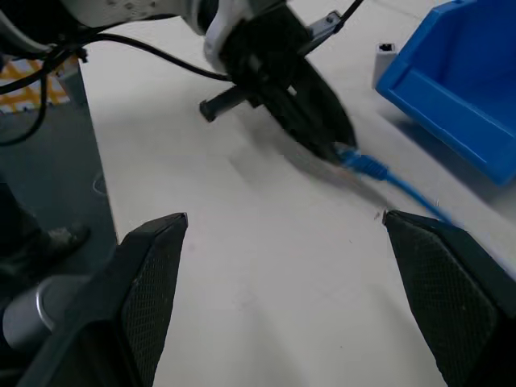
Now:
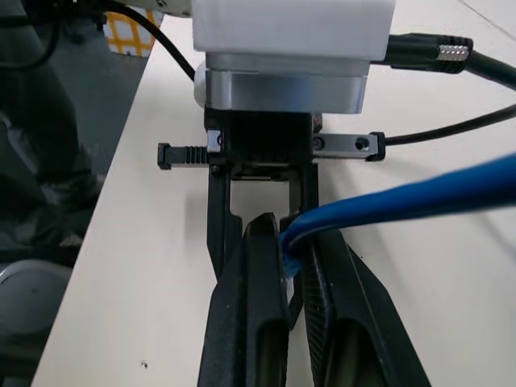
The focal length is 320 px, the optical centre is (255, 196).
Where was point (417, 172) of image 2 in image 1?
hidden
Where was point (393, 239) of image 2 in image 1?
hidden
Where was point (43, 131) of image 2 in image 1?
out of view
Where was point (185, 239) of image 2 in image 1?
[179, 185]
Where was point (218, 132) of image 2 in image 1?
moved
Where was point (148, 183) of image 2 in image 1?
[135, 166]
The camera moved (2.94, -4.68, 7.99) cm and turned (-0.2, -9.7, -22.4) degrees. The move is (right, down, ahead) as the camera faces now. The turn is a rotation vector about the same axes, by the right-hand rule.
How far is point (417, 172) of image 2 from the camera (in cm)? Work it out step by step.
Match in image 1: hidden, so can't triangulate
Depth by eye ~ 20.6 cm
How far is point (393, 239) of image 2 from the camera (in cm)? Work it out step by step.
Match in image 1: hidden, so can't triangulate
Depth by eye ~ 17.7 cm
